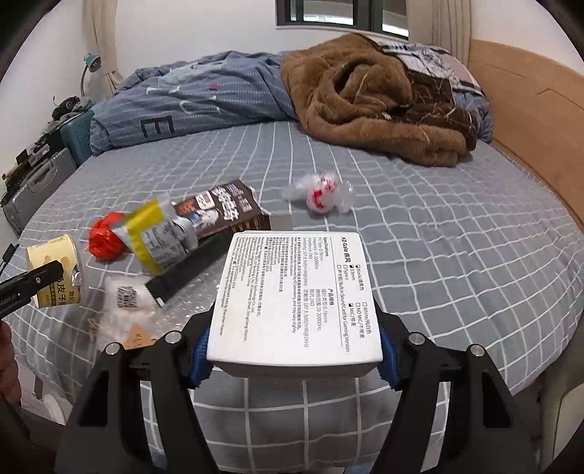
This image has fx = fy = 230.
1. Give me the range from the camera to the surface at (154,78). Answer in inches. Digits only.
27.4
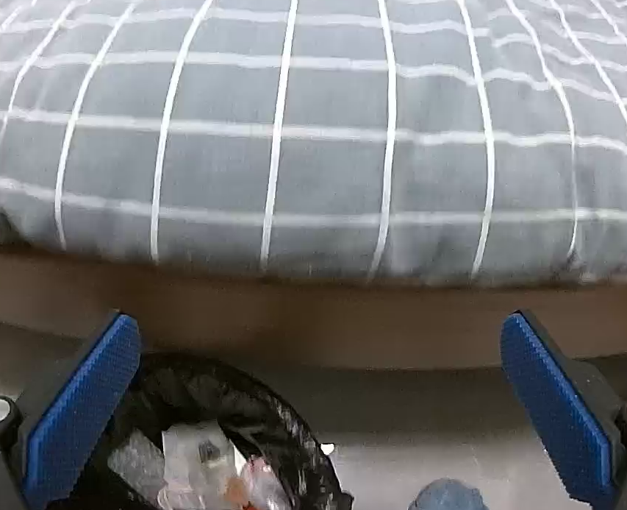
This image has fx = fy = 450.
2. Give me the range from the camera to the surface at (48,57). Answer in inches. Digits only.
8.0
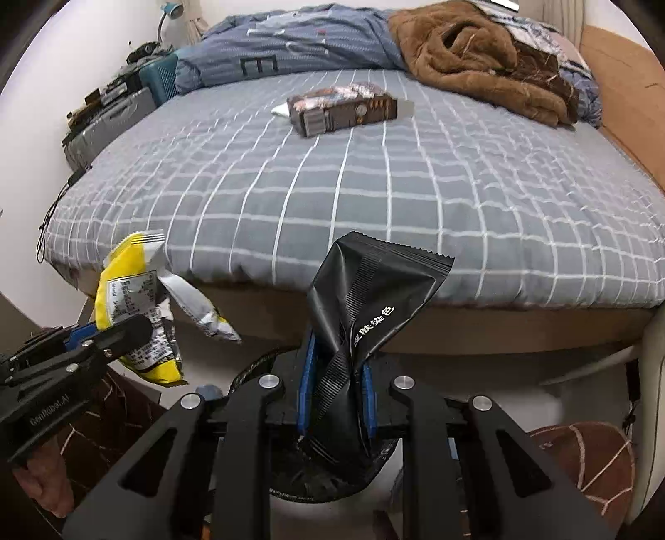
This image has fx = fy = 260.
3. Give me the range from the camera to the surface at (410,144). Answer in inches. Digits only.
12.2
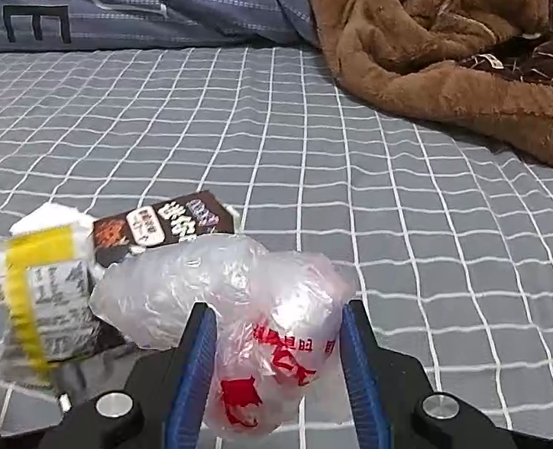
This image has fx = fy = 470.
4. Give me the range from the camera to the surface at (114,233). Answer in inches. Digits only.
12.9
